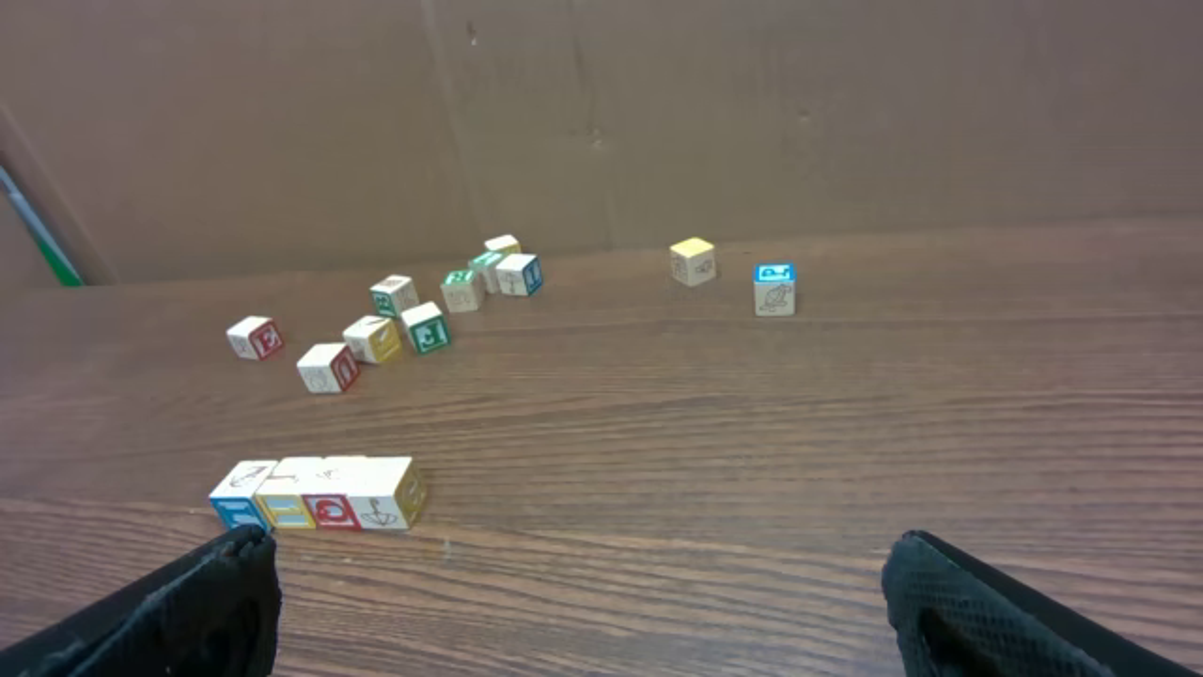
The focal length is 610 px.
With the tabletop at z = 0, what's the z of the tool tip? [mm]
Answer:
roughly 174mm
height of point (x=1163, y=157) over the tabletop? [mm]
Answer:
roughly 50mm
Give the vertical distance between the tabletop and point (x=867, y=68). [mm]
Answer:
roughly 148mm
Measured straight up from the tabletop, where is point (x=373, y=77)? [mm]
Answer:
roughly 202mm
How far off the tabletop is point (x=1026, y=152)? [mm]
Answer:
roughly 64mm
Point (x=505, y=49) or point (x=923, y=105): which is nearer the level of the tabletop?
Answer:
point (x=923, y=105)
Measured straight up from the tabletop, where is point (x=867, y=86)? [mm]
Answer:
roughly 133mm
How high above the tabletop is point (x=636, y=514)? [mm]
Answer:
roughly 0mm
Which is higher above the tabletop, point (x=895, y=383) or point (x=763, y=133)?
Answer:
point (x=763, y=133)
